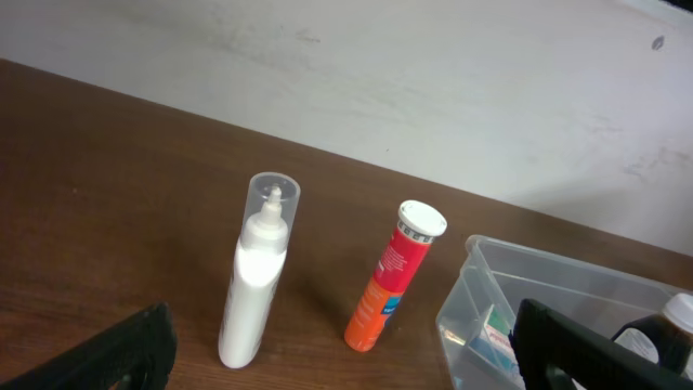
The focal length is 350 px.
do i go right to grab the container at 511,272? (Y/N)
Y.
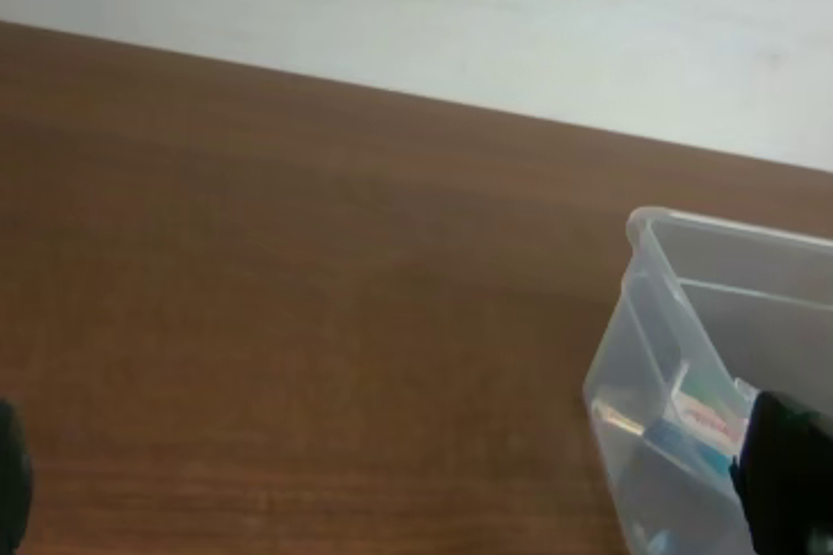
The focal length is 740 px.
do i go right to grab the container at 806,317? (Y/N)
Y.
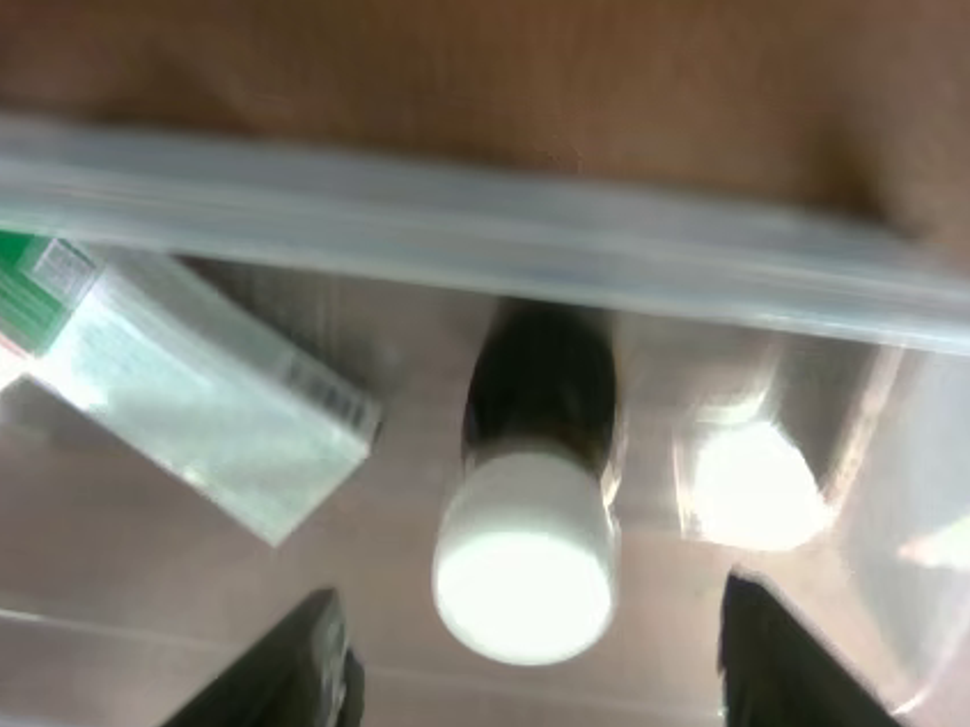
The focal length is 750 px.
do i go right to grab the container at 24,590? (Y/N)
N.
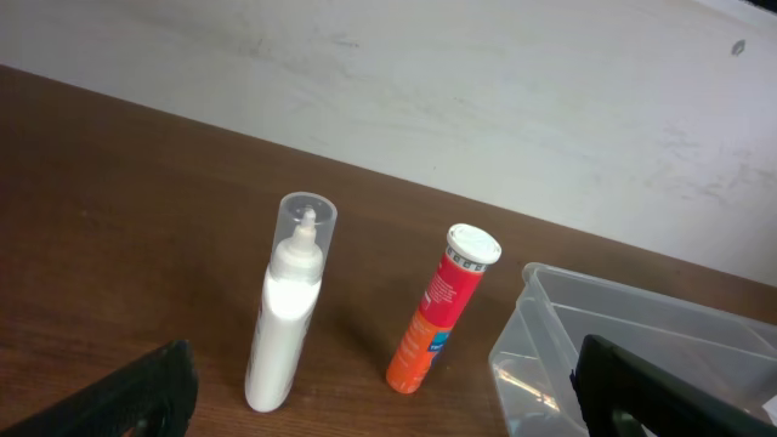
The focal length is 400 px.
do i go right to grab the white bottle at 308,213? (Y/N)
N.
